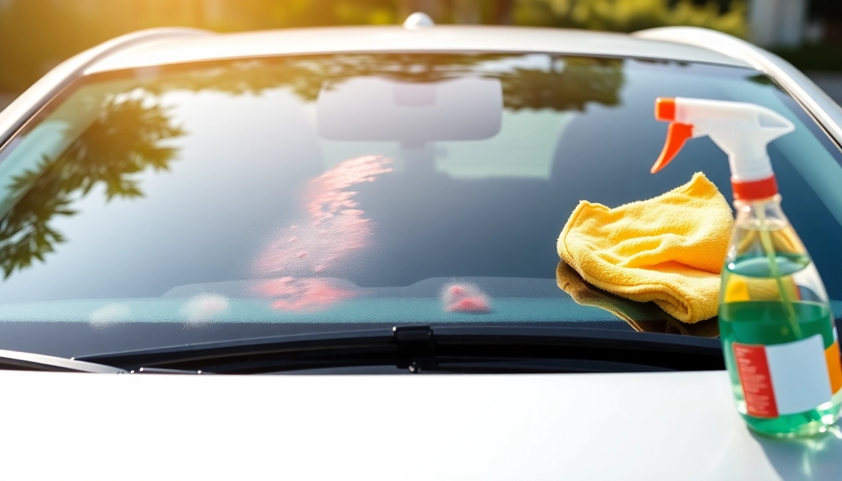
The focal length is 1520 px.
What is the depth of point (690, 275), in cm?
156.4
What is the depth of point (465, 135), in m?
1.876
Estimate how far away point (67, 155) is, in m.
1.852
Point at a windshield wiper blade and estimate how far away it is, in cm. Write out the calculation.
Location: (426, 351)
Opposite edges: (93, 356), (719, 346)
Apparent size = √((719 - 93)² + (356 - 346)²) = 626 px
Real size ≈ 60.9 cm
Depth = focal length · real size / apparent size = 1520 · 60.9 / 626 = 147.9 cm
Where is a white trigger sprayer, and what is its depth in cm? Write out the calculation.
Location: (726, 134)
Opposite edges: (655, 110), (768, 154)
Apparent size = √((768 - 655)² + (154 - 110)²) = 121 px
Real size ≈ 10.7 cm
Depth = focal length · real size / apparent size = 1520 · 10.7 / 121 = 134.4 cm
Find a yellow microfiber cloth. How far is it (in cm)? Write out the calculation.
Location: (655, 248)
Opposite edges: (557, 246), (726, 249)
Apparent size = √((726 - 557)² + (249 - 246)²) = 169 px
Real size ≈ 17.8 cm
Depth = focal length · real size / apparent size = 1520 · 17.8 / 169 = 160.1 cm
